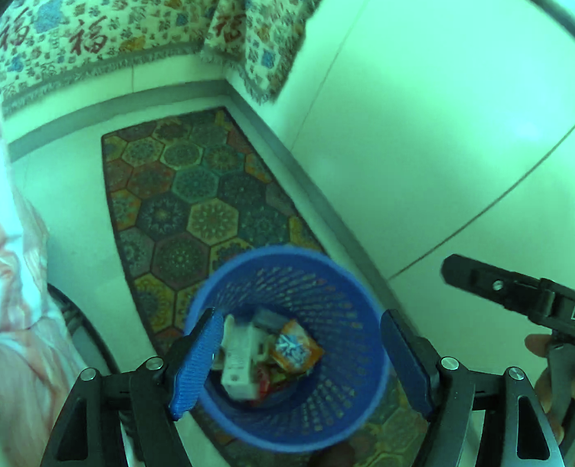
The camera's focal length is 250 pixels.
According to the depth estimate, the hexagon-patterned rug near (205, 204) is 62.1cm from the camera.
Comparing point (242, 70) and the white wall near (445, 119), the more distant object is point (242, 70).
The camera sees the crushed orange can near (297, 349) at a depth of 39.2cm.
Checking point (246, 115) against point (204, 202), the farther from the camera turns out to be point (246, 115).
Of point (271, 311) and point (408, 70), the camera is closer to point (408, 70).
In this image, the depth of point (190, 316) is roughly 24.5cm.
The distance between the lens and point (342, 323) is 36.8cm.
